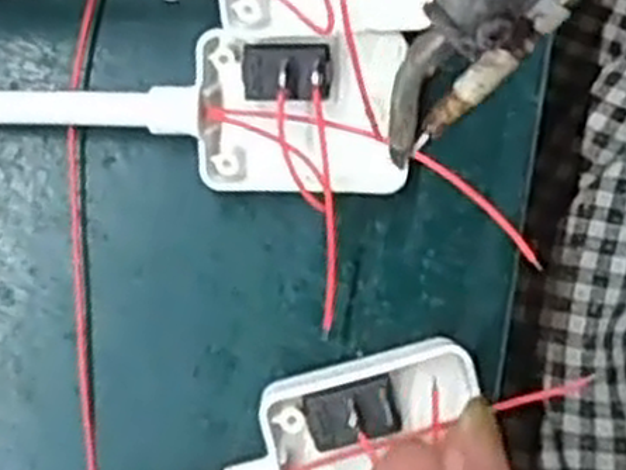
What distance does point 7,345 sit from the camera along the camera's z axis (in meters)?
0.251

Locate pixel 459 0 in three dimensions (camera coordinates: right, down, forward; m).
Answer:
(0.023, -0.037, 0.168)

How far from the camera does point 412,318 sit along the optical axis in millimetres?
255

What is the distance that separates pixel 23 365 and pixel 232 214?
0.060 meters

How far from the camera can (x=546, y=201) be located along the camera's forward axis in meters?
0.369

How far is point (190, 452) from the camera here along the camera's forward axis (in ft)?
0.819

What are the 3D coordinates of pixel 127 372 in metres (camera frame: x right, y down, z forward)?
(-0.043, 0.032, 0.251)

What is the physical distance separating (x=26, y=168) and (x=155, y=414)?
6.6 centimetres

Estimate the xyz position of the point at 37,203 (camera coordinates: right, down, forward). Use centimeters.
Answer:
(-6.6, -0.8, 25.3)

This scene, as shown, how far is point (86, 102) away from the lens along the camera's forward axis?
24.3 cm

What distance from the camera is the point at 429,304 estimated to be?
255 mm

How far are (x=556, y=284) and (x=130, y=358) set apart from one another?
160 millimetres

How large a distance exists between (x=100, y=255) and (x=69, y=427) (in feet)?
0.131

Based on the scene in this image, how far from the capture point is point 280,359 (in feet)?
0.826

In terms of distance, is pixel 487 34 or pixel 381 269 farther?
pixel 381 269

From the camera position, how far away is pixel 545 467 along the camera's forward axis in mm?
357

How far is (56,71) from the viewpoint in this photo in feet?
0.841

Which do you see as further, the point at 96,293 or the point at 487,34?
the point at 96,293

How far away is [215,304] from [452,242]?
58 mm

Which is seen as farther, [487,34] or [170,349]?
[170,349]

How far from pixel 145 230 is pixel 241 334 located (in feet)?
0.110
